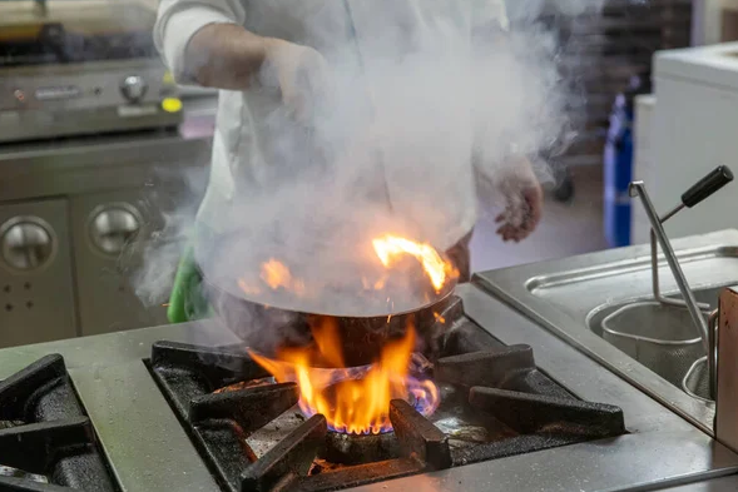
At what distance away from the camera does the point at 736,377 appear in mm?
984

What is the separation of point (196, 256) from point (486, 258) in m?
2.99

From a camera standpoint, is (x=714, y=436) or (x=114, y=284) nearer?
(x=714, y=436)

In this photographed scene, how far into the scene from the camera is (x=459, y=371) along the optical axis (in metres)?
1.16

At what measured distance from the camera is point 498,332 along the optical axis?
52.2 inches

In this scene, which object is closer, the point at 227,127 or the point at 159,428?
the point at 159,428

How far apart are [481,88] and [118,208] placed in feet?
4.15

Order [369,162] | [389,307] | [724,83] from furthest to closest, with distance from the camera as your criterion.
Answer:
1. [724,83]
2. [369,162]
3. [389,307]

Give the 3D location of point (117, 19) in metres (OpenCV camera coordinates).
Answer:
(-0.70, -0.63, 2.74)

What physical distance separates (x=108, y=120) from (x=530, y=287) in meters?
1.57

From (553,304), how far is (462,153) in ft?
1.68

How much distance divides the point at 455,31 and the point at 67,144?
1.29 metres

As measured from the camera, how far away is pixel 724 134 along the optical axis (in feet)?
8.46

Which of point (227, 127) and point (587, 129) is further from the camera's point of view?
point (587, 129)

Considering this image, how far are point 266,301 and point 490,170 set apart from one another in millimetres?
786

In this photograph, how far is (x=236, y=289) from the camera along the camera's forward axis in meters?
1.23

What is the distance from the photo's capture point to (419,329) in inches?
43.4

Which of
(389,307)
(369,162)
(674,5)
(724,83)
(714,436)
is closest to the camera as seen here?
(714,436)

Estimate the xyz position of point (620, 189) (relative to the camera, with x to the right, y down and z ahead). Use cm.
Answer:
(116, -26, 453)

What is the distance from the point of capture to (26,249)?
8.45 feet

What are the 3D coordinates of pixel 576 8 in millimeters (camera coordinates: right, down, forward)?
(473, -541, 2236)

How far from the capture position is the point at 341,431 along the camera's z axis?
111 cm

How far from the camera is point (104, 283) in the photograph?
2672 millimetres
